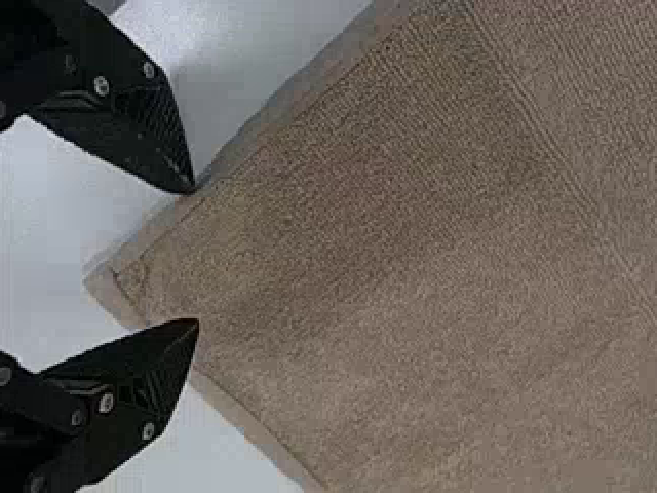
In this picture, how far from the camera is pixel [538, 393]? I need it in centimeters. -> 49.2 cm.
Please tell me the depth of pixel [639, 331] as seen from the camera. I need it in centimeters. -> 46.1 cm.
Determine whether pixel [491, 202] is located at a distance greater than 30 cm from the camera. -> Yes.
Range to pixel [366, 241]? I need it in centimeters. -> 43.1 cm.
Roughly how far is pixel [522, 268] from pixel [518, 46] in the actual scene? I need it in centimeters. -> 20.8 cm.
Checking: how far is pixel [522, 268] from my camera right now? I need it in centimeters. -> 43.7 cm.
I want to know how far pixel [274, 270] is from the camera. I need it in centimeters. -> 44.5 cm.
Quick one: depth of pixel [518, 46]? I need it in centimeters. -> 36.5 cm.
